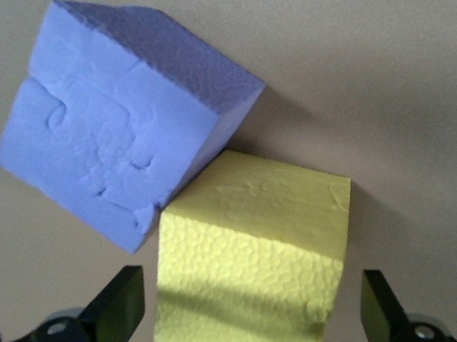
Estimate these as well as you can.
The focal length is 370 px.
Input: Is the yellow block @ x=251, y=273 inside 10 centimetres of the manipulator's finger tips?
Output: yes
